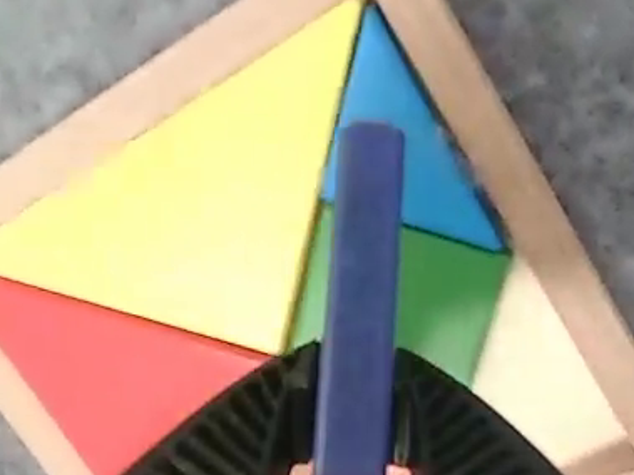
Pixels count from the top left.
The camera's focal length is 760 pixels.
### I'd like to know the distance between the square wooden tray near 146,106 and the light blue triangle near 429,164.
2.2 inches.

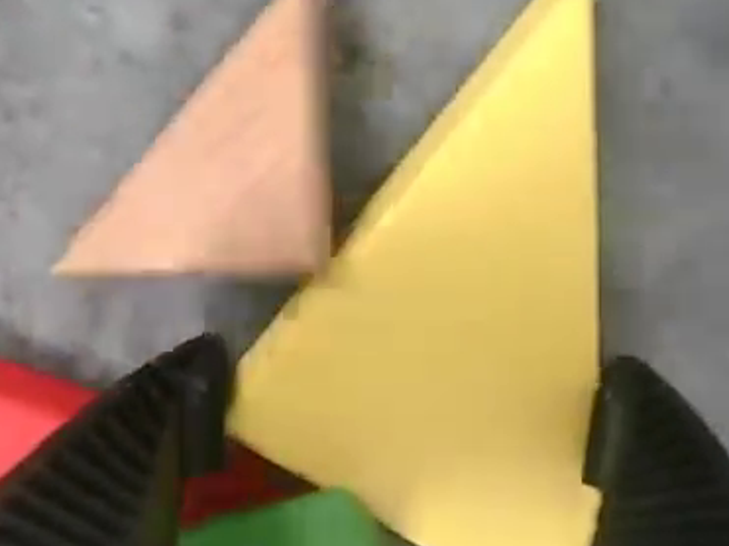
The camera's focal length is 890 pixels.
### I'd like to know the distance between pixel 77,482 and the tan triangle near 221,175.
1.5 inches.

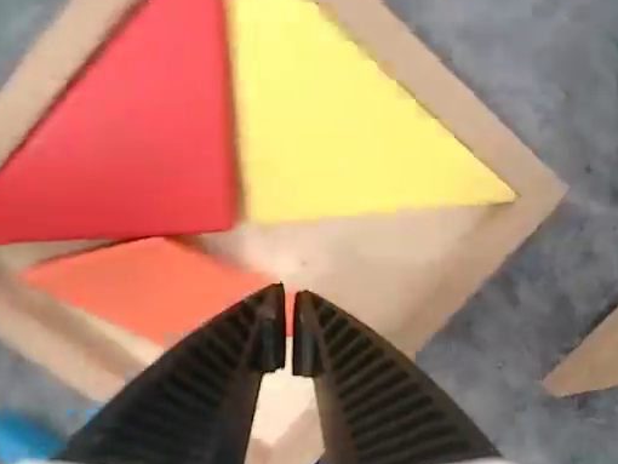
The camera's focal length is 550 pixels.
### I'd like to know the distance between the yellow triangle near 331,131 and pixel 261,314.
2.0 inches.

